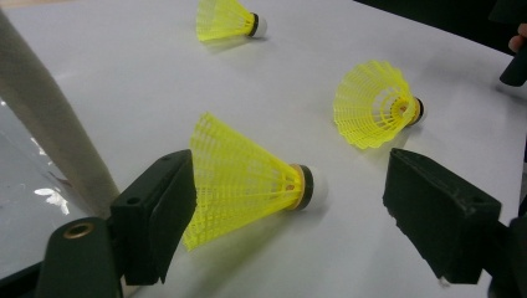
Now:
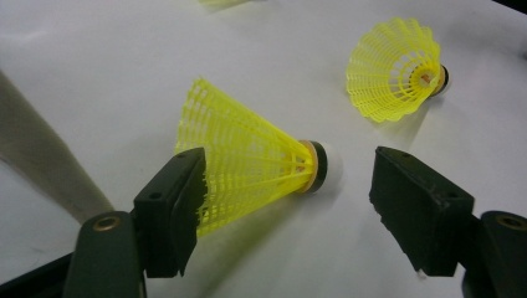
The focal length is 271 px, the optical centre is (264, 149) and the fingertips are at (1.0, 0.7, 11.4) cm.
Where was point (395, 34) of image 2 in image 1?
[373, 73]
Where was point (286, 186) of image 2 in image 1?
[276, 204]
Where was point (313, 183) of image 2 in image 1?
[301, 201]
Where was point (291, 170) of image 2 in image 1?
[282, 188]
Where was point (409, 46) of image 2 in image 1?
[386, 83]
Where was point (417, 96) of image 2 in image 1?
[396, 125]
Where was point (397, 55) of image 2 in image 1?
[377, 90]
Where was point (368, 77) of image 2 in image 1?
[353, 109]
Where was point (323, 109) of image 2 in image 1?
[313, 138]
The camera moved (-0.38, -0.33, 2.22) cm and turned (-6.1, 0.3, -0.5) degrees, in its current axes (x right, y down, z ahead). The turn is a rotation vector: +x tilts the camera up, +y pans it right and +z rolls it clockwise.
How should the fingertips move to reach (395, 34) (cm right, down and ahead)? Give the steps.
Match in image 1: (373, 73)
Lens distortion: small
With the camera's turn undone = (373, 73) rotated by (6.1, -0.3, 0.5) degrees = (376, 42)
Parallax in x = 376 - 395 = -19 px
Pixels from centre = 376 - 264 = 112 px
Depth = (focal length · move right - pixels from centre · move ahead) / parallax = (271 · (-0.38) - 112 · 2.22) / (-19) = (-102.98 - 248.64) / (-19) = -351.62 / (-19) = 18.5 cm
Right of the camera ≈ 9.1 cm
Down from the camera ≈ -7.9 cm
From the fingertips = (right, down, depth) - fingertips = (9.1, -7.9, 18.5) - (1.0, 0.7, 11.4) = (8.1, -8.6, 7.1) cm
Between the fingers? no
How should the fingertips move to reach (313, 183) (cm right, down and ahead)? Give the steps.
Match in image 1: (301, 201)
Lens distortion: small
With the camera's turn undone = (301, 201) rotated by (6.1, -0.3, 0.5) degrees = (299, 172)
Parallax in x = 299 - 313 = -14 px
Pixels from centre = 299 - 264 = 35 px
Depth = (focal length · move right - pixels from centre · move ahead) / parallax = (271 · (-0.38) - 35 · 2.22) / (-14) = (-102.98 - 77.7) / (-14) = -180.68 / (-14) = 12.9 cm
Right of the camera = (x - centre x) · depth / focal length = (313 - 264) · 12.9 / 271 = 2.3 cm
Down from the camera = (y - centre y) · depth / focal length = (183 - 149) · 12.9 / 271 = 1.6 cm
From the fingertips = (right, down, depth) - fingertips = (2.3, 1.6, 12.9) - (1.0, 0.7, 11.4) = (1.3, 0.9, 1.5) cm
Between the fingers? maybe
